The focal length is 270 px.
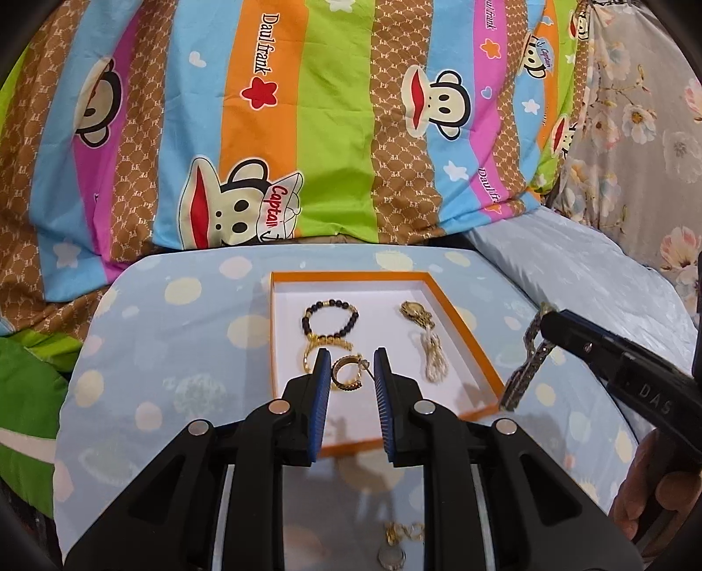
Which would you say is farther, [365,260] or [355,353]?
[365,260]

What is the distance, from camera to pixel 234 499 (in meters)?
0.042

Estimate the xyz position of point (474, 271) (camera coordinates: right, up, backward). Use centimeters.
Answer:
(22.4, 2.6, -45.2)

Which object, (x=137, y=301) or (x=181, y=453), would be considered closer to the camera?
(x=181, y=453)

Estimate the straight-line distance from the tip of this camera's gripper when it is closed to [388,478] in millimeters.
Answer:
129

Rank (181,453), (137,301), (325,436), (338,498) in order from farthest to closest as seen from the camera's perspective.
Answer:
(137,301), (325,436), (338,498), (181,453)

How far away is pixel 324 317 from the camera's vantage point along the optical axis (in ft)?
1.000

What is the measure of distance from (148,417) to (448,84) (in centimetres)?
80.0

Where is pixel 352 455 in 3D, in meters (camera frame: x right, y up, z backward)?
(0.001, -0.136, -0.185)

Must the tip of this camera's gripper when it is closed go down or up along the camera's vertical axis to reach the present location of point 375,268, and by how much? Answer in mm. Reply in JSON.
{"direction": "up", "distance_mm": 60}

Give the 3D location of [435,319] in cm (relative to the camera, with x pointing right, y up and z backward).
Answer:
(10.8, -4.4, -32.9)

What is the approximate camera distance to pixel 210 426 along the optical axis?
0.066 m

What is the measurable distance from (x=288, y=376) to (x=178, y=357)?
117mm

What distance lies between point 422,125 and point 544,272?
0.405 metres

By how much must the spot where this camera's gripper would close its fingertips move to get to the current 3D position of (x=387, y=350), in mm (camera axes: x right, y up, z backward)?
(40, -34, -151)

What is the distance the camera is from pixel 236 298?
305 millimetres

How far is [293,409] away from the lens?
0.254ft

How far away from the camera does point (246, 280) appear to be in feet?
1.097

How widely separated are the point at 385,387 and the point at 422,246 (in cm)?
43.8

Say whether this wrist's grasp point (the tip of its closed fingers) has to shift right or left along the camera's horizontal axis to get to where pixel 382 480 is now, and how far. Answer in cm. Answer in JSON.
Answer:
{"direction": "right", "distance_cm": 2.6}

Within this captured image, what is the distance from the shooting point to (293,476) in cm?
16.4

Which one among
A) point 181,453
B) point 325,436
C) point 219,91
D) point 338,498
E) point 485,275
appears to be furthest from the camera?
point 485,275

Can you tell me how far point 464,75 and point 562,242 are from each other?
1.705 feet

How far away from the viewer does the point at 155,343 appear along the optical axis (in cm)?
22.9

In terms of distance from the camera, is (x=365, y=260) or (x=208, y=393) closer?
(x=208, y=393)

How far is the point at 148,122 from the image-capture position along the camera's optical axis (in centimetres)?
31.5

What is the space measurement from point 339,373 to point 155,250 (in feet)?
1.194
